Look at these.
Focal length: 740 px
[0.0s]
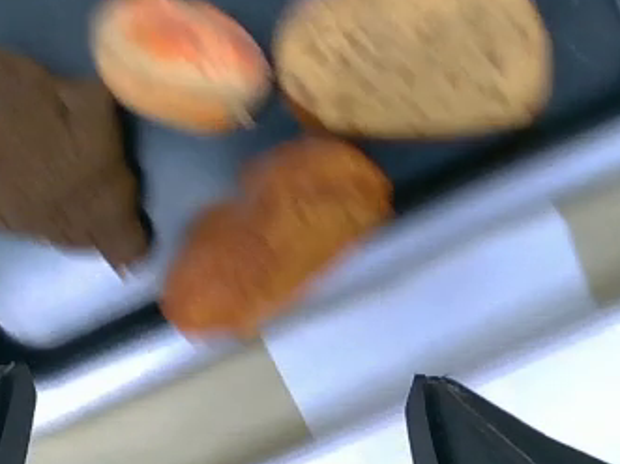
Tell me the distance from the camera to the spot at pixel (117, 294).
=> It's roughly 322 millimetres from the lens.
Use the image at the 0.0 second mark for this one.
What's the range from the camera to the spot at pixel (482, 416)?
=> Its depth is about 119 millimetres.
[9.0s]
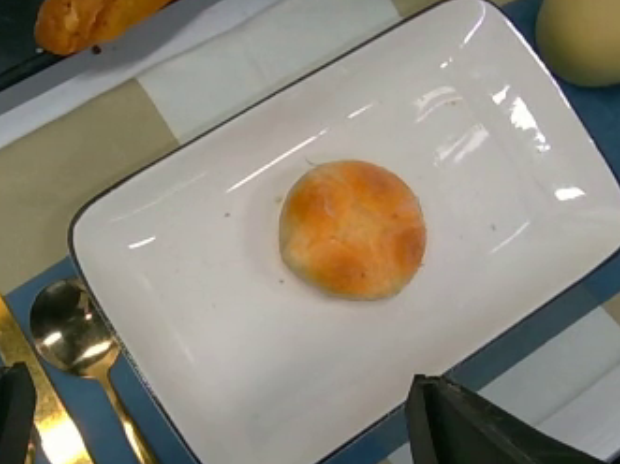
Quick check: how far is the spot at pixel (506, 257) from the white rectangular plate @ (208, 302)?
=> That's roughly 151 millimetres.
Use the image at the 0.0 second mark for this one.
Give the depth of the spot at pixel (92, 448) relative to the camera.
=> About 319 millimetres from the camera.
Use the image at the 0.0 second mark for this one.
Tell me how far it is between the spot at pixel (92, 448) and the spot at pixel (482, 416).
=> My estimate is 246 millimetres.
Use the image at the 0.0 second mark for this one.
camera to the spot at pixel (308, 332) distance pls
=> Depth: 321 millimetres.
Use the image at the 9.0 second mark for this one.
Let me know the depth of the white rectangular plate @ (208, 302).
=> Roughly 342 millimetres.
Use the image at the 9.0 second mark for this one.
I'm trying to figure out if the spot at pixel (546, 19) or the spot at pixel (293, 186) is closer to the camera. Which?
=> The spot at pixel (293, 186) is closest.
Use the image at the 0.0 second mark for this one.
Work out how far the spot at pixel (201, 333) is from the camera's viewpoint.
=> Somewhere near 293 millimetres.
